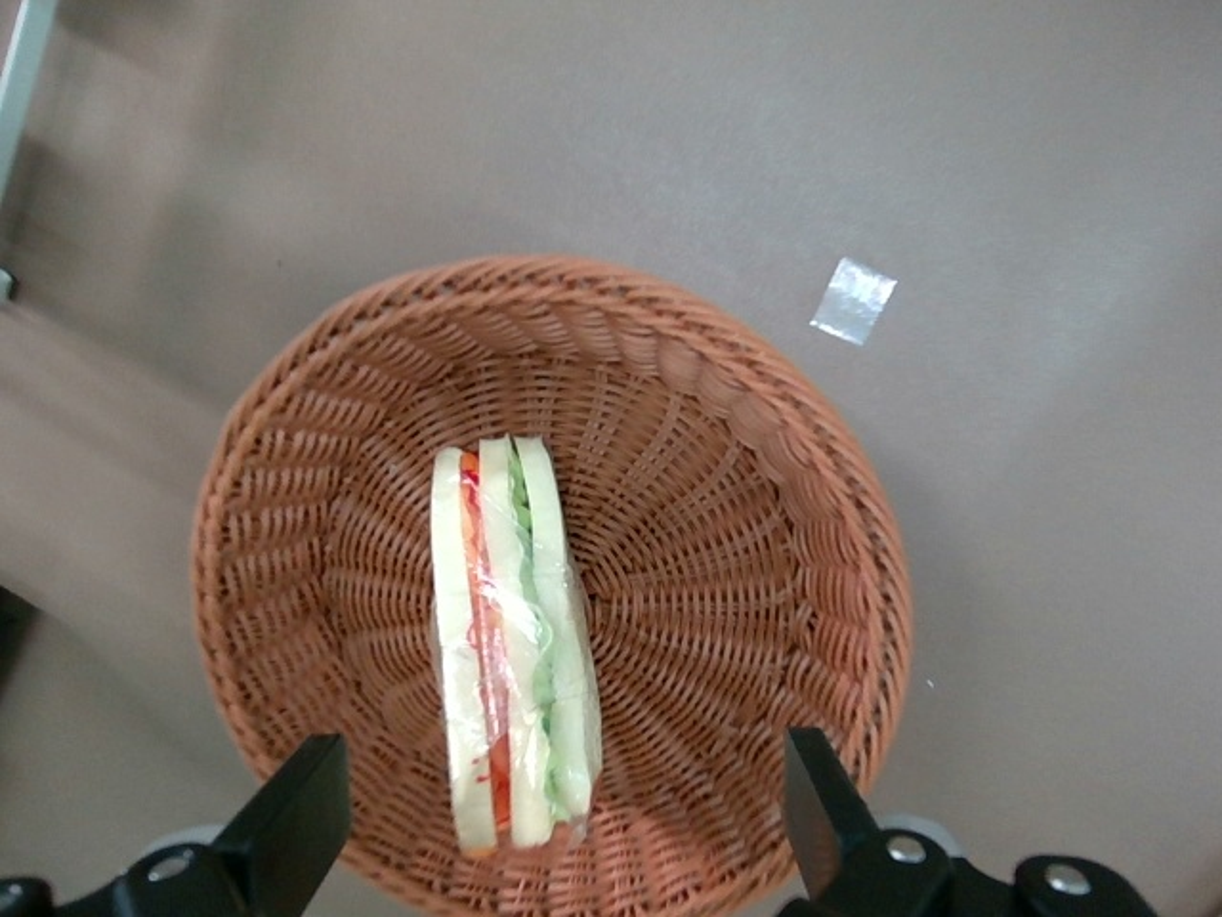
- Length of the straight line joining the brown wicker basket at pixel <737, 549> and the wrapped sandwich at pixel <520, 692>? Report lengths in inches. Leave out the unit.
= 4.7
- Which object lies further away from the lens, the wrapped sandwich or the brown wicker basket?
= brown wicker basket
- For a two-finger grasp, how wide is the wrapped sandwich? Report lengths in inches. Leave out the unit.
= 2.0
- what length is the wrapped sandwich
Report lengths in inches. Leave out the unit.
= 5.7
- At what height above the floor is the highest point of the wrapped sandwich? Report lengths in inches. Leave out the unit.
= 4.8
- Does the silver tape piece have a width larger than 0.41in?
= Yes.
